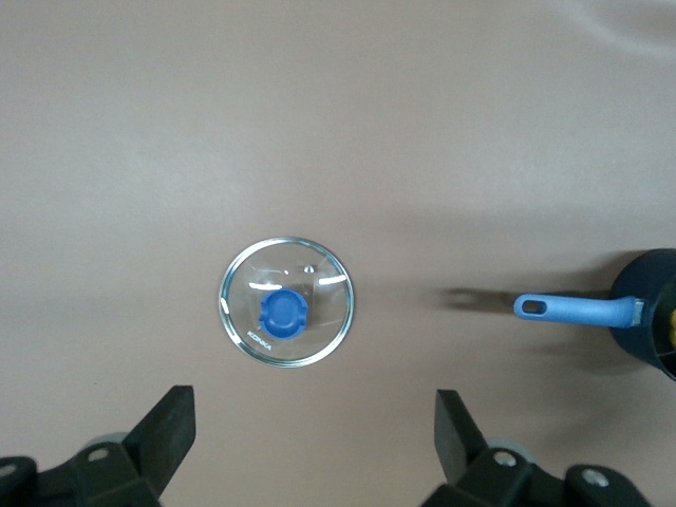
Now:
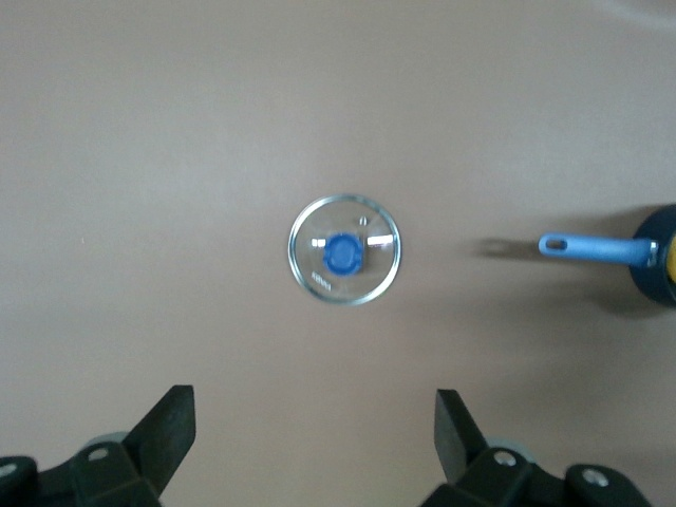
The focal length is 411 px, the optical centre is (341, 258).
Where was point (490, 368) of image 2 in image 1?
hidden
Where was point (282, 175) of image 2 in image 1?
[211, 213]
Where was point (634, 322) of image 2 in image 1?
[611, 379]
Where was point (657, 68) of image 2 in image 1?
[640, 98]
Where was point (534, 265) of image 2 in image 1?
[508, 320]
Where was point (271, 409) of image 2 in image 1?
[202, 487]
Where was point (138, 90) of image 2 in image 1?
[24, 103]
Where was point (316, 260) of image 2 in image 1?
[254, 311]
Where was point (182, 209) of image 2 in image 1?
[86, 253]
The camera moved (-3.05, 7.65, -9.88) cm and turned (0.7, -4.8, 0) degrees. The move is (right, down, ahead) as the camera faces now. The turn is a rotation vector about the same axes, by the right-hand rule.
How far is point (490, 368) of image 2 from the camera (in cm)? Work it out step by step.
Same point in image 1: hidden, so can't triangulate
Estimated depth ~ 65.1 cm
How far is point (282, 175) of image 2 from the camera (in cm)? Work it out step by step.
Same point in image 1: (211, 213)
Lens distortion: small
With the camera's turn undone = (211, 213) rotated by (-0.7, 4.8, 0) degrees = (248, 219)
Parallax in y = 219 - 175 = 44 px
Pixels from centre = 219 - 258 = -39 px
Depth = (focal length * move down - pixels from centre * move ahead) / parallax = (411 * 7.65 - (-39) * (-9.88)) / 44 = (3144.15 - 385.32) / 44 = 2758.83 / 44 = 62.7 cm
